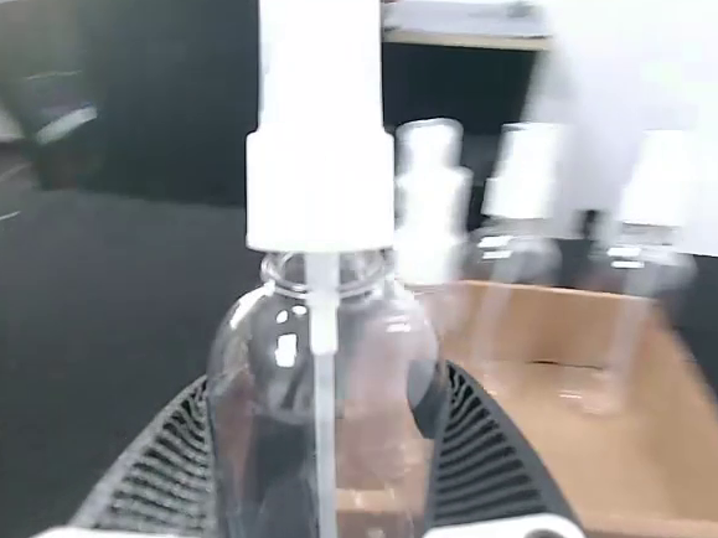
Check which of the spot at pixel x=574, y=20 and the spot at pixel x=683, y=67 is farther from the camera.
spot at pixel x=574, y=20
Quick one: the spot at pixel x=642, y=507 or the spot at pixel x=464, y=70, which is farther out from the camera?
spot at pixel x=464, y=70
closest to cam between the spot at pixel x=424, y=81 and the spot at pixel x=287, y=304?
spot at pixel x=287, y=304
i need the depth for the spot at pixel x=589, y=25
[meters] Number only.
1.43
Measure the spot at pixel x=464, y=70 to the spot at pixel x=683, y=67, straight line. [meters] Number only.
0.53
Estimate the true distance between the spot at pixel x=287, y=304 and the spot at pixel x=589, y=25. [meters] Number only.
1.59
